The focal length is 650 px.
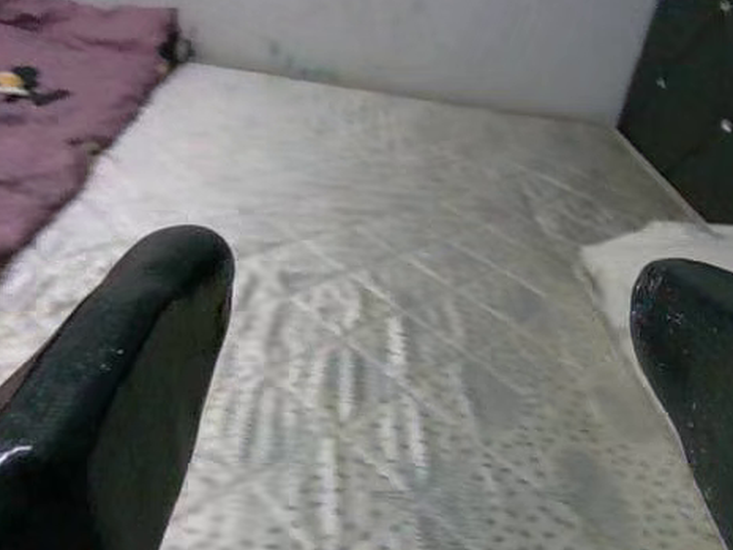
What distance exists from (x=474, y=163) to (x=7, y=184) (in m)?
0.777

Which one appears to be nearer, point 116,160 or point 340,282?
point 340,282

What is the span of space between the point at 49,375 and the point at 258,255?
2.570 feet

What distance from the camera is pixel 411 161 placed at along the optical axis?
1183mm

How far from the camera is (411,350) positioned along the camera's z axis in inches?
28.70

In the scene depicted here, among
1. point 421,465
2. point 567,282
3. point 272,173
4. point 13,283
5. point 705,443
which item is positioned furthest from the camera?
point 272,173

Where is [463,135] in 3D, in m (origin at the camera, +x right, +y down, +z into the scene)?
(0.206, -0.298, 1.349)

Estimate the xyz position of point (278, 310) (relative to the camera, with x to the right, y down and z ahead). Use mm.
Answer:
(-101, 40, 752)

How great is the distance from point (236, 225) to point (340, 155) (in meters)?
0.329

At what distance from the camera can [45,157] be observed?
0.923m

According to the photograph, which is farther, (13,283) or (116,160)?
(116,160)

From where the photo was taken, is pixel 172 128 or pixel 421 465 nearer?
pixel 421 465

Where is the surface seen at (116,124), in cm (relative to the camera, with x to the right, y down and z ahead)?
(-42.3, -25.6, 109.1)

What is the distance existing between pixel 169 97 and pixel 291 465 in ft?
3.044

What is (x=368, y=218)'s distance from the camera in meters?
0.969

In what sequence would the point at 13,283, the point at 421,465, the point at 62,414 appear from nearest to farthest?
the point at 62,414, the point at 421,465, the point at 13,283

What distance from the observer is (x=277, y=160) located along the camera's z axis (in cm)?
109.6

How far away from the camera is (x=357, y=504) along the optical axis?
0.549 m

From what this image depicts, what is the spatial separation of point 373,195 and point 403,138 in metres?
0.285

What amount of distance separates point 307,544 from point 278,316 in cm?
28.6

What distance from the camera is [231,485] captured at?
0.548 meters

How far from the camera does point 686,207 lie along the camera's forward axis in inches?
46.59

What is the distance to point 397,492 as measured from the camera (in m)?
0.565
